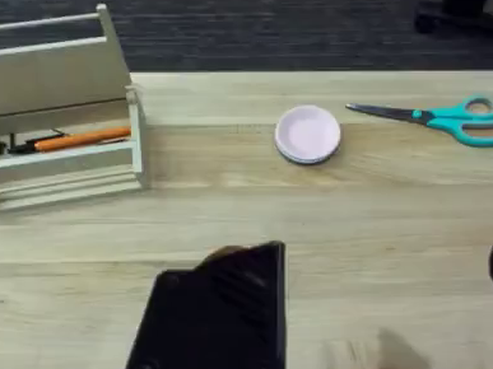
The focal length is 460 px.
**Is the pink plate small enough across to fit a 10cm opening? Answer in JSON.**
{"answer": true}

